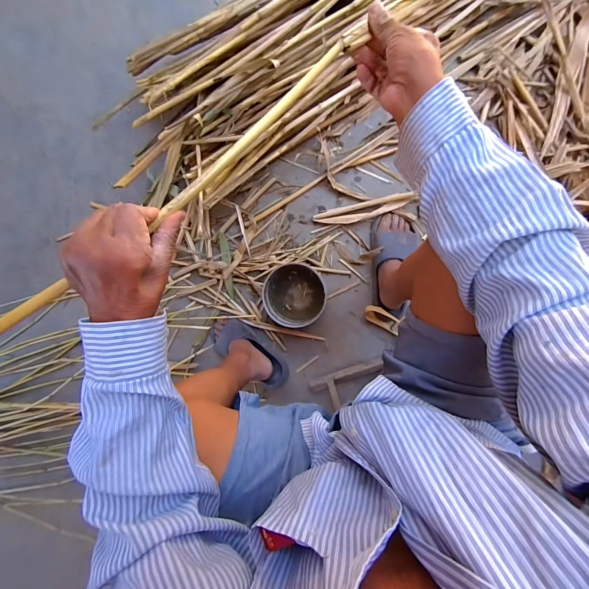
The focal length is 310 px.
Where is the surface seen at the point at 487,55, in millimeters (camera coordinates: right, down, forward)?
(468, -580, 761)

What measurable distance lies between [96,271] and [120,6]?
3.259 feet

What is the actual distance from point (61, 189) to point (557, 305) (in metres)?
1.16

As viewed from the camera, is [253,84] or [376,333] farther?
[376,333]

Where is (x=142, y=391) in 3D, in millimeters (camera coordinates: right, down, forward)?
(-146, 93, 301)

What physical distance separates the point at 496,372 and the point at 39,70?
128.8 centimetres

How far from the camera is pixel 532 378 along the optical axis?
239mm

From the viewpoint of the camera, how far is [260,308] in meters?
0.88

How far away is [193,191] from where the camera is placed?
0.32 metres

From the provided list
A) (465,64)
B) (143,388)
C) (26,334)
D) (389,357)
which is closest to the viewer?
(143,388)

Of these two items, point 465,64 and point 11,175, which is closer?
point 465,64

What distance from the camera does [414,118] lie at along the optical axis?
0.34m

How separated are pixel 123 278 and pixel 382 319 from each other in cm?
65.8

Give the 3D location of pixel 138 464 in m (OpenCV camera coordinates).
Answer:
(-0.152, 0.166, 0.305)

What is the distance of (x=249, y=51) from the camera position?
0.71 metres

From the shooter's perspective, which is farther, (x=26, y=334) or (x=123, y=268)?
(x=26, y=334)

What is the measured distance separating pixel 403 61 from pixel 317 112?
46.2cm

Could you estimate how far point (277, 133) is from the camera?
0.74 metres

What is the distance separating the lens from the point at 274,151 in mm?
747

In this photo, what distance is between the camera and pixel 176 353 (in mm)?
932

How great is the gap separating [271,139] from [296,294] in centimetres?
38.5

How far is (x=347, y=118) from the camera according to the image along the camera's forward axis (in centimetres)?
79.9

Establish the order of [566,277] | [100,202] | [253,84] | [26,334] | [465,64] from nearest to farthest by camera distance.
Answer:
1. [566,277]
2. [253,84]
3. [465,64]
4. [100,202]
5. [26,334]
